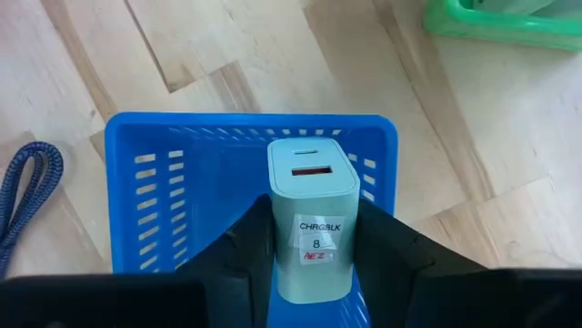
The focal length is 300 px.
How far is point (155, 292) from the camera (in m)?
0.03
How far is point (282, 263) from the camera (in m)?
0.09
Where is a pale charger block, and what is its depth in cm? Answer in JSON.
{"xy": [312, 197], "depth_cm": 8.2}
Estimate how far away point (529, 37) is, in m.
0.14
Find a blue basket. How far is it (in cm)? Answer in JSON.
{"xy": [182, 197], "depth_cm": 16.0}
